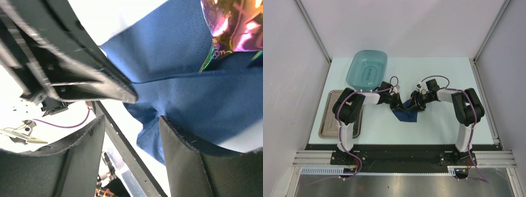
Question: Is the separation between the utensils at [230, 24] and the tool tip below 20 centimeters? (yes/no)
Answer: Yes

